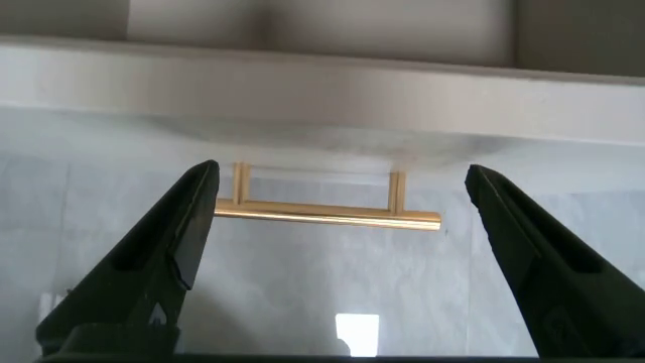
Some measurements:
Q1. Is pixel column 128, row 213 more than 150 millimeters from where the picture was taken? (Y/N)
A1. Y

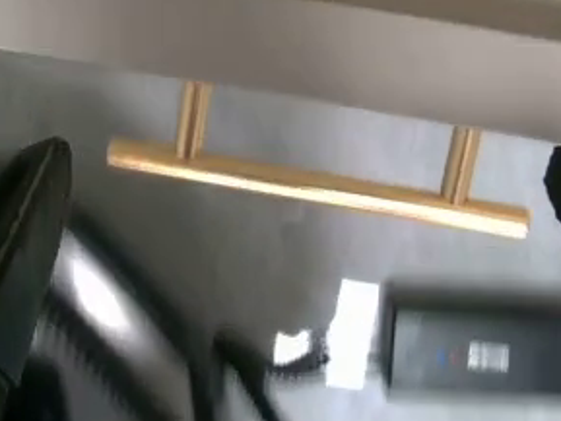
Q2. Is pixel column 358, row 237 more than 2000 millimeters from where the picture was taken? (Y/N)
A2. N

